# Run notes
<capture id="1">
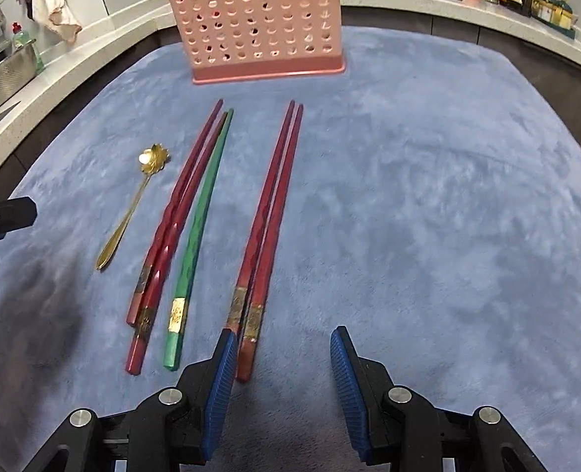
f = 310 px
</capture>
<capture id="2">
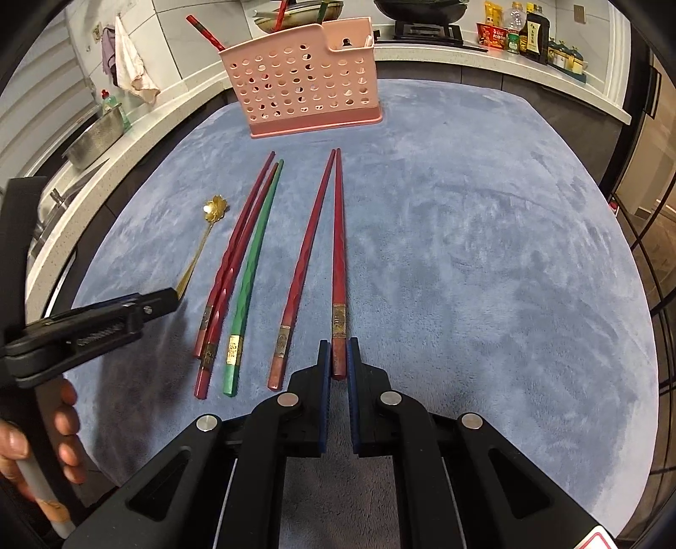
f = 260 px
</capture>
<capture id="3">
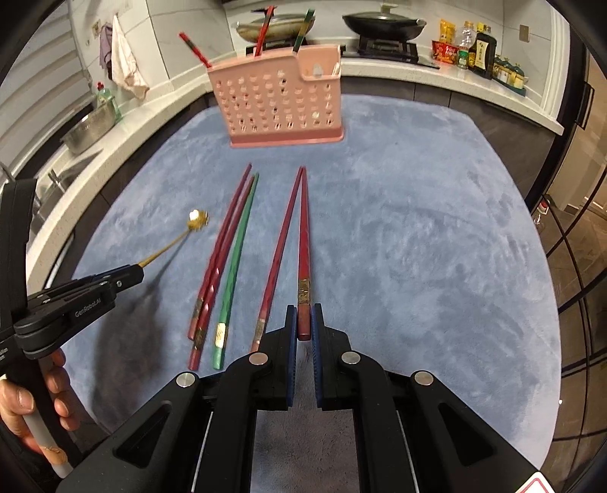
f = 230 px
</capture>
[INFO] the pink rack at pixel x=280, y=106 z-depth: 27.7 cm
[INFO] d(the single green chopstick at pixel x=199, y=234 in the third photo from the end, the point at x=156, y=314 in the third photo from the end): 5.7 cm
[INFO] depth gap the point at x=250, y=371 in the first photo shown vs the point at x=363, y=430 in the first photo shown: 6.9 cm
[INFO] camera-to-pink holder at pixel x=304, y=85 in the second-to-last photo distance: 24.2 cm
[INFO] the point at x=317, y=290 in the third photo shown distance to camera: 19.8 cm
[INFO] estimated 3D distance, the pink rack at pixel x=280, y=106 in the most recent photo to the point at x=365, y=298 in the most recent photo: 27.0 cm
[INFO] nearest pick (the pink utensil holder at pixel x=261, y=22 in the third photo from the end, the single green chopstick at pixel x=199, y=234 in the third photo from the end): the single green chopstick
